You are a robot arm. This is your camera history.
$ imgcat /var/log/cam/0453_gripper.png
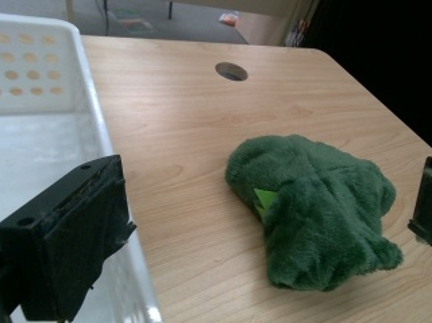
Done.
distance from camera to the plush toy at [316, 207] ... 8.0 inches.
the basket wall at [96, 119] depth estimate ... 7.1 inches.
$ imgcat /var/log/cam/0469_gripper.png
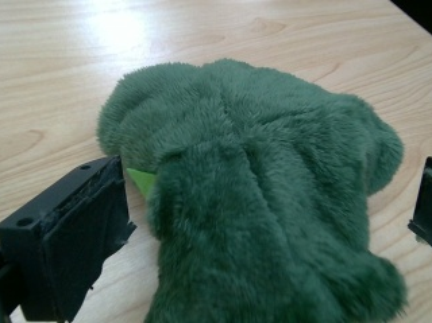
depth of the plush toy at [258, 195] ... 3.9 inches.
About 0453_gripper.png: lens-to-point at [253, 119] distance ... 14.2 inches.
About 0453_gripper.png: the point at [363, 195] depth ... 8.6 inches.
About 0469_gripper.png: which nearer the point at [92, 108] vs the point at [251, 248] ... The point at [251, 248].
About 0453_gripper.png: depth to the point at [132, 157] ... 10.9 inches.
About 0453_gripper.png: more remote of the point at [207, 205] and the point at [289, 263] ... The point at [207, 205].
